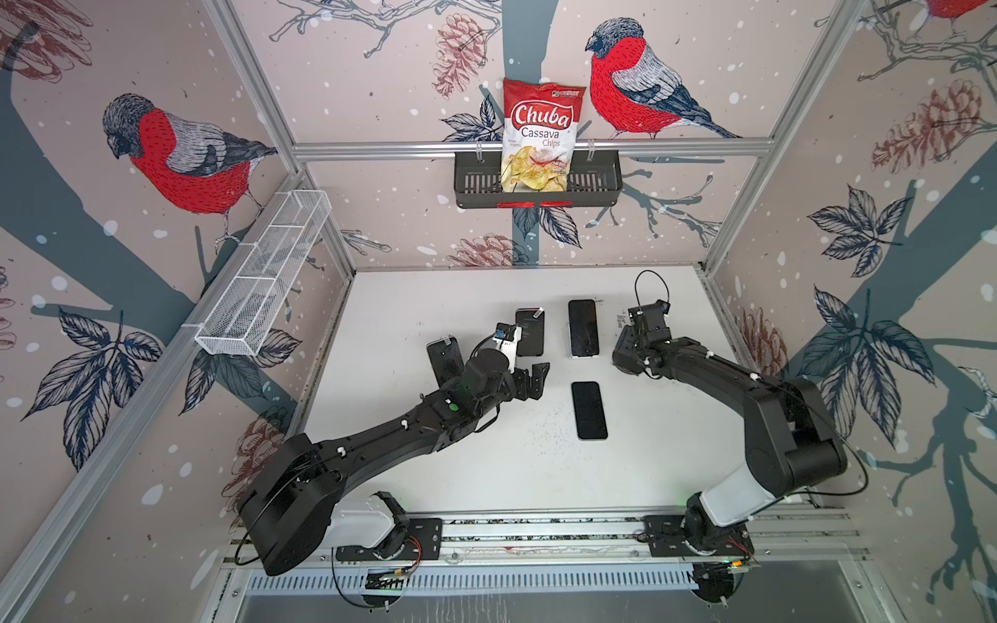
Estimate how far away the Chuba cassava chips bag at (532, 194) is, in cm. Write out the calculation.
Edges: (501, 193), (564, 194)
True span ≈ 15.3 cm
Span in pixels = √((564 - 501)² + (194 - 193)²) = 63 px
Focal length ≈ 380 px
Distance = focal length × true span / span in pixels = 380 × 15.3 / 63 = 92.3 cm
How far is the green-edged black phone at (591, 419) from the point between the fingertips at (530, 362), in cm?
23.2
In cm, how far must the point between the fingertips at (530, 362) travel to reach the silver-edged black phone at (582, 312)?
23.7
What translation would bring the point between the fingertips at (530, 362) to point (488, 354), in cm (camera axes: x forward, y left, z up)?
-17.6, 8.1, 4.3
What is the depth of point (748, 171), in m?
1.01
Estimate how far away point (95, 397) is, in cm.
52.0
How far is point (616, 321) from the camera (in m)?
1.10
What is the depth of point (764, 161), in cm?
96.6
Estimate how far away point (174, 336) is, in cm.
62.3
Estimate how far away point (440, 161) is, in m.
1.01
